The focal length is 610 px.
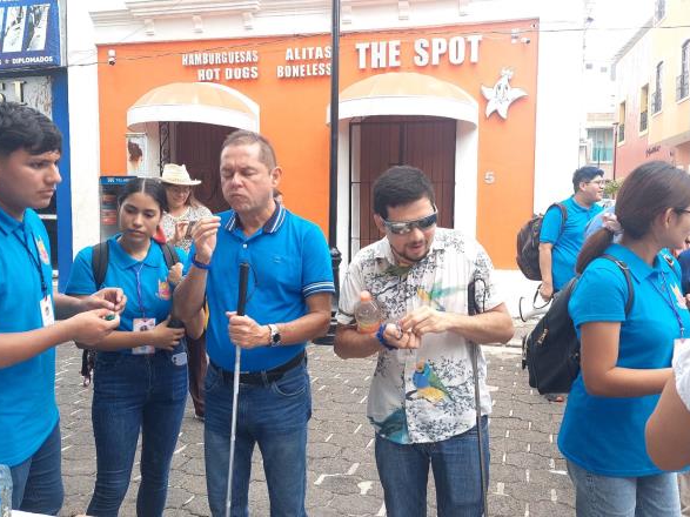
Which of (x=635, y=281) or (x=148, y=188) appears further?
(x=148, y=188)

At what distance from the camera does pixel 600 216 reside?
111 inches

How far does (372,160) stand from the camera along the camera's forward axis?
10.3 m

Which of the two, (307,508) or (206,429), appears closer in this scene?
(206,429)

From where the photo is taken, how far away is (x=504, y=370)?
257 inches

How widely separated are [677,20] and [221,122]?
20.6m

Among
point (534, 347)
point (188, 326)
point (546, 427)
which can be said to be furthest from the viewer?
point (546, 427)

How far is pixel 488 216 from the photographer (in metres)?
9.36

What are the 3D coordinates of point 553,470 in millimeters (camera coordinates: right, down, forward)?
(1395, 1423, 4049)

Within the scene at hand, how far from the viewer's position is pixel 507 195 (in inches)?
364

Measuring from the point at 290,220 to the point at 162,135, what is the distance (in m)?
8.63

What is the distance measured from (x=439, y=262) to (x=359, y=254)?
0.35m

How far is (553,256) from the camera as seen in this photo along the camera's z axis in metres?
5.65

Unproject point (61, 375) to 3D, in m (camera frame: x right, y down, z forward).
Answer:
(-2.91, 1.20, 6.41)

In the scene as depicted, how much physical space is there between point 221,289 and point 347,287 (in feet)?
1.88

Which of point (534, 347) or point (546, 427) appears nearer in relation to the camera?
point (534, 347)

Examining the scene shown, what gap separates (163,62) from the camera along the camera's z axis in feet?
33.9

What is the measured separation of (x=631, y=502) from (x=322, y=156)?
8309mm

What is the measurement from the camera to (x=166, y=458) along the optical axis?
298cm

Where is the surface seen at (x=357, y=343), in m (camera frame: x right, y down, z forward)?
(0.05, 0.32, 2.29)

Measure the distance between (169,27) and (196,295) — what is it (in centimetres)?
886

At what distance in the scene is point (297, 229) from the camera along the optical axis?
263 cm

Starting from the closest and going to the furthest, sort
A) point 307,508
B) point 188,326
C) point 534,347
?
point 534,347, point 188,326, point 307,508
